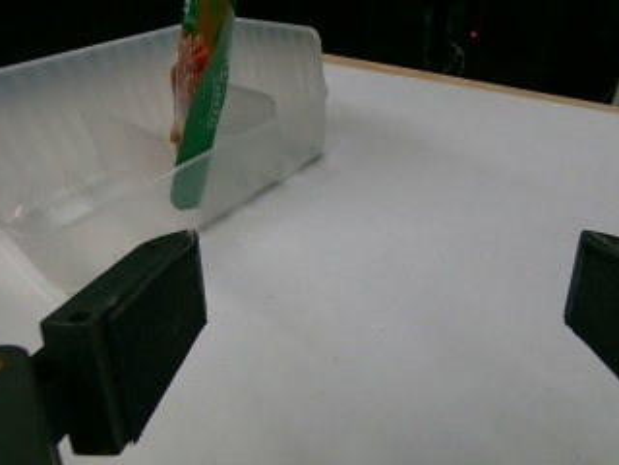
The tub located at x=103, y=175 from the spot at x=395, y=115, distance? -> 25.9 centimeters
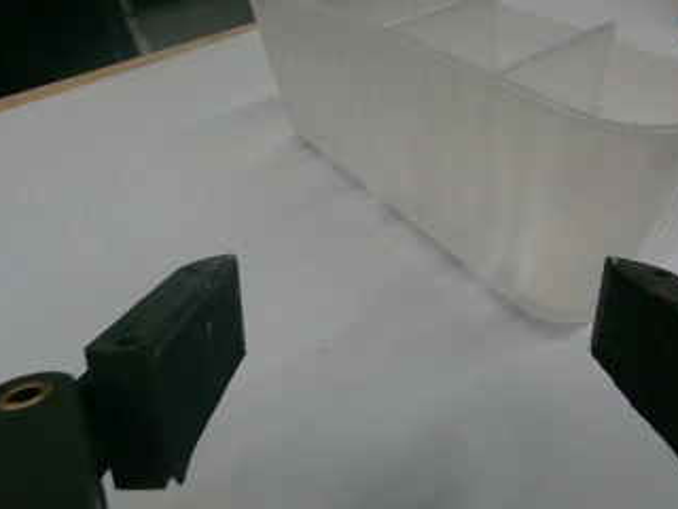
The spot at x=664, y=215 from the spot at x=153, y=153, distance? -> 28.0 centimeters
